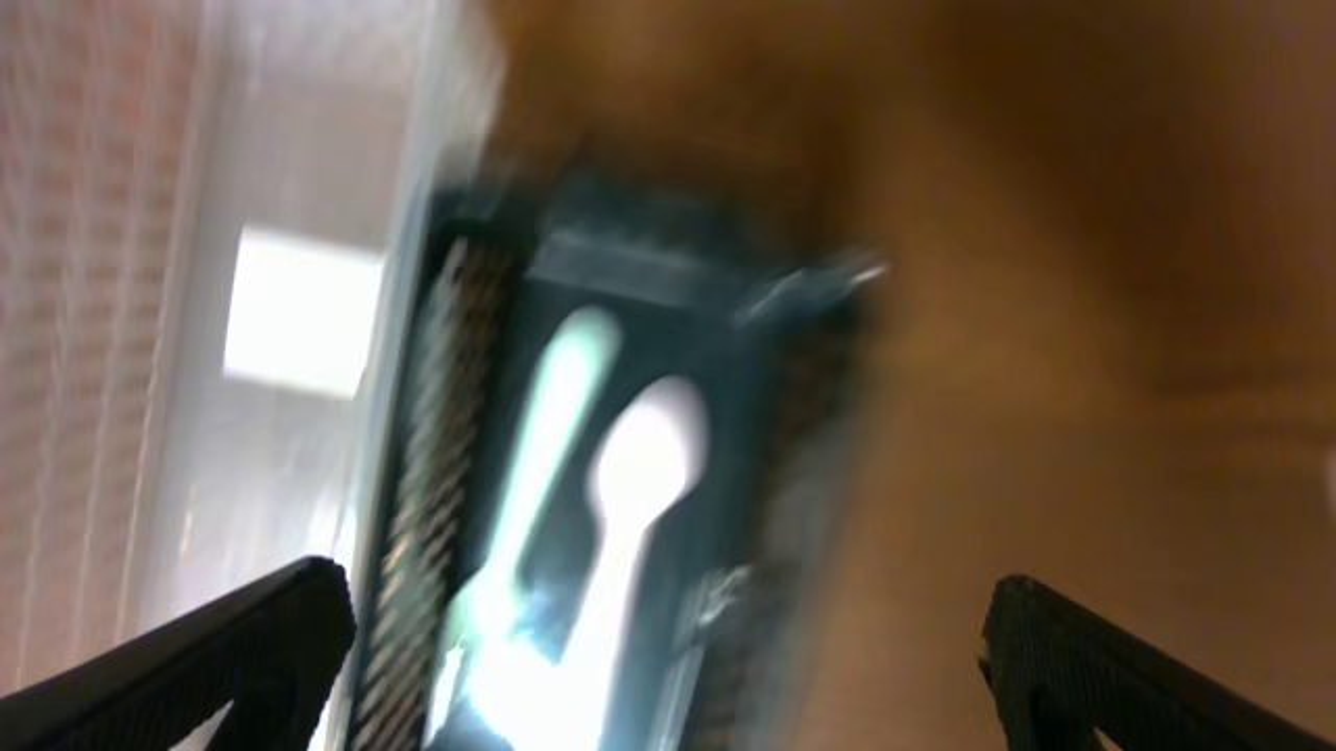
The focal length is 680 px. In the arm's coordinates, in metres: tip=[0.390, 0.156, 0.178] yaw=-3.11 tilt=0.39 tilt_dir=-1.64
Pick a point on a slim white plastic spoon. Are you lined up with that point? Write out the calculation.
Slim white plastic spoon: pixel (652, 451)
Going straight down, the gripper lands at: (645, 440)
Error right in the image ≈ 0.003 m
Error up in the image ≈ -0.004 m
Image right, in the arm's axes = (cos(yaw), sin(yaw)) = (cos(-3.11), sin(-3.11)) = (-1.000, -0.032)
Image up, in the arm's axes = (-sin(yaw), cos(yaw)) = (0.032, -1.000)
Move = error right × image right + error up × image up = 0.003 × (-1.000, -0.032) + (-0.004) × (0.032, -1.000) = (-0.003, 0.004) m
New position = tip + move = (0.390, 0.156) + (-0.003, 0.004) = (0.387, 0.160) m
Distance to move = √((-0.003)² + 0.004²) = 0.005 m
Lined up (within 0.02 m)? 0.005 < 0.02, so yes
